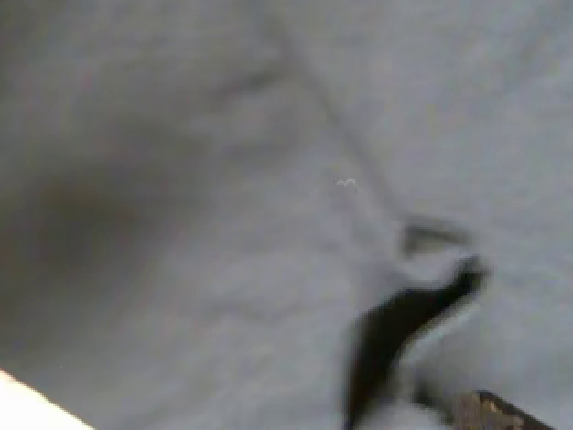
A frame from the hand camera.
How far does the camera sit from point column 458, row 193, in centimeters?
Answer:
24.5 centimeters.
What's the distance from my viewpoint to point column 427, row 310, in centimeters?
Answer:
26.2 centimeters.
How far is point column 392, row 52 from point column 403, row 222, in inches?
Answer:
2.6 inches.
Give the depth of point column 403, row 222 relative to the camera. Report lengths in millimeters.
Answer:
243 millimeters.
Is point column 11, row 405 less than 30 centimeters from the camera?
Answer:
Yep.
